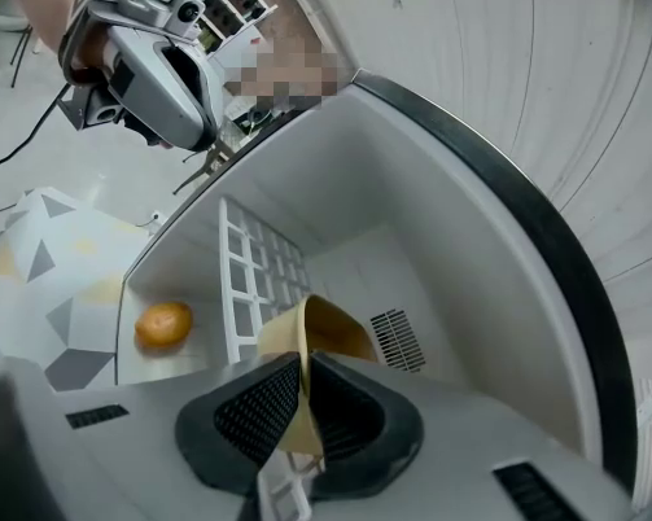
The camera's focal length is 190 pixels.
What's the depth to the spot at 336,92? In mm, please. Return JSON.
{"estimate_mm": 137}
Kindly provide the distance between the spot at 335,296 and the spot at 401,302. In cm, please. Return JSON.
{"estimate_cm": 9.8}
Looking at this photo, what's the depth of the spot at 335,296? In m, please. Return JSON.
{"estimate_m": 0.302}
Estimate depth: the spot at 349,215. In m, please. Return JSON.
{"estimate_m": 0.269}
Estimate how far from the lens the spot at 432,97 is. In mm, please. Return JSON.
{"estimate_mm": 2004}
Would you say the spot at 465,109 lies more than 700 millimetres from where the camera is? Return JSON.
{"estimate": true}
